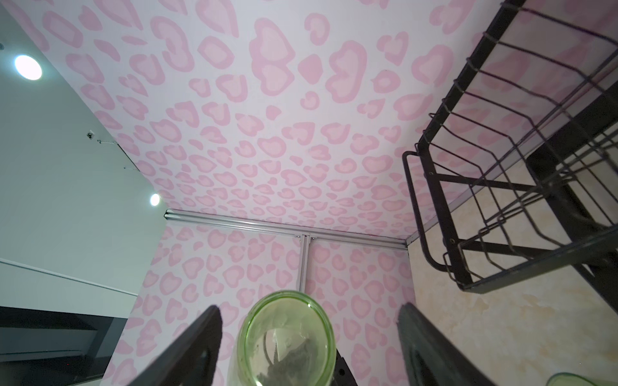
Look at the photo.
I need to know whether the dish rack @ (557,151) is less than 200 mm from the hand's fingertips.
No.
